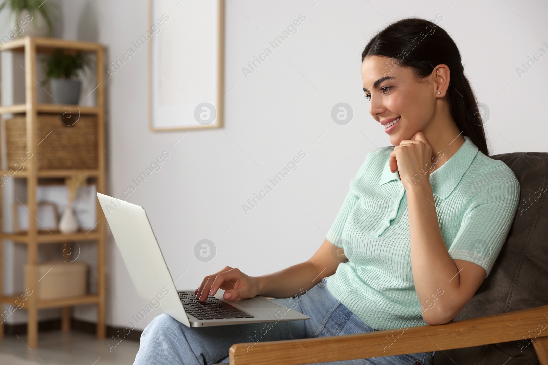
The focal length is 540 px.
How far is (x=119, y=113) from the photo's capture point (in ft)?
10.7

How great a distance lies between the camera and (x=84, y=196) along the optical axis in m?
3.32

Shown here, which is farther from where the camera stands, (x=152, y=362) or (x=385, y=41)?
(x=385, y=41)

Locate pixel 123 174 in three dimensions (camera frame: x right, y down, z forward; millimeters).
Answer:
(-904, -49, 3279)

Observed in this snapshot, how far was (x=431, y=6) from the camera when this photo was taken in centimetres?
200

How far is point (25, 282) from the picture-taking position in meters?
3.24

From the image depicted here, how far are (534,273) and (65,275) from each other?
8.94 feet

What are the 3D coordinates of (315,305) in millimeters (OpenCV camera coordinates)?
(109, 322, 1421)

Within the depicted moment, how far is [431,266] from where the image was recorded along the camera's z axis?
1.12 metres

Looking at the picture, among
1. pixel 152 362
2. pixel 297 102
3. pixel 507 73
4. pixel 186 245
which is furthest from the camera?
pixel 186 245

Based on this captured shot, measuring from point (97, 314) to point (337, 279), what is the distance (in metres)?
2.42

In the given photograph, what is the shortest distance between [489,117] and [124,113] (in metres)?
2.14

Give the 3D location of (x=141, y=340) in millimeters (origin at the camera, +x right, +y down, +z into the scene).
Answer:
(-300, 359, 1231)

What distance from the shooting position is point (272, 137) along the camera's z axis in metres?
2.55

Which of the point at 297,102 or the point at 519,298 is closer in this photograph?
the point at 519,298

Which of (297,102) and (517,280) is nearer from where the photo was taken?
(517,280)

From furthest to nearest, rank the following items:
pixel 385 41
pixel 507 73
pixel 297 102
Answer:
pixel 297 102 → pixel 507 73 → pixel 385 41

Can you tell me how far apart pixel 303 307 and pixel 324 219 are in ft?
3.08

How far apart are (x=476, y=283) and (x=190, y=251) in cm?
199

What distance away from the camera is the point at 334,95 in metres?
2.33

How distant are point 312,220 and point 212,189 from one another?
0.64 meters

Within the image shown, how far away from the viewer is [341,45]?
7.54 feet

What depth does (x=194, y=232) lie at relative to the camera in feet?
9.53
